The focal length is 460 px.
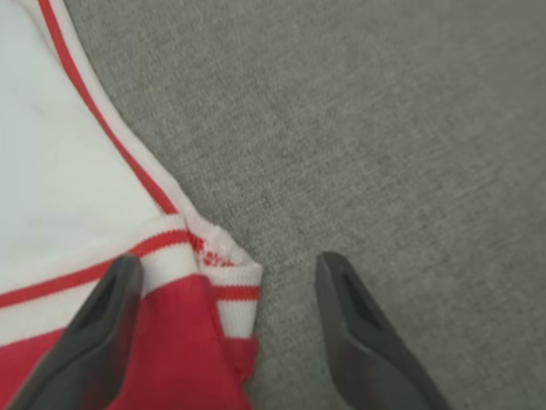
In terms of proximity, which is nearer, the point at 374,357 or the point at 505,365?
the point at 374,357

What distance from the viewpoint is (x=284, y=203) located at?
11.3cm

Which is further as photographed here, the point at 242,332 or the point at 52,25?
the point at 52,25

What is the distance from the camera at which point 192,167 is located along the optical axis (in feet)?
0.384

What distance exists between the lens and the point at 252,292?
0.105 meters

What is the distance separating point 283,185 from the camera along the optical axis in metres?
0.115

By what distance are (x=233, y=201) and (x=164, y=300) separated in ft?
0.097

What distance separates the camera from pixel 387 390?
2.96 inches

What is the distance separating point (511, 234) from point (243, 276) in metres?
0.062

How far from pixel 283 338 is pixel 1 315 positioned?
6.9 centimetres

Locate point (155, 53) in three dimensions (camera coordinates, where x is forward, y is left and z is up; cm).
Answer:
(13.0, 3.4, 4.3)

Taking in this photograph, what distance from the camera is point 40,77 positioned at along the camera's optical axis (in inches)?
4.78

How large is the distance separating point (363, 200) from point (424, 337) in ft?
0.110

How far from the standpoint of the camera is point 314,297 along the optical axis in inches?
4.20

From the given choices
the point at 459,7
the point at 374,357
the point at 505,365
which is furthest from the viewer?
the point at 459,7

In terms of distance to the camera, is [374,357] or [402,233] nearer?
[374,357]

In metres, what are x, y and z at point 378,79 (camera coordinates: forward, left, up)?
(0.123, -0.026, 0.032)

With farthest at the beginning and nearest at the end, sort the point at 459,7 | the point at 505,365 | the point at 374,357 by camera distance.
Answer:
the point at 459,7 → the point at 505,365 → the point at 374,357

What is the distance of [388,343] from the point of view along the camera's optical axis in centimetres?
8.4

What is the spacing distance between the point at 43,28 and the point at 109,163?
53 mm

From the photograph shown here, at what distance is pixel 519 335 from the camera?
10.4 centimetres

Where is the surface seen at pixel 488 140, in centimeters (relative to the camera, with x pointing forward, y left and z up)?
(11.6, -5.1, 1.5)

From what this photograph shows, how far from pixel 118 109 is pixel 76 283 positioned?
4.9 centimetres
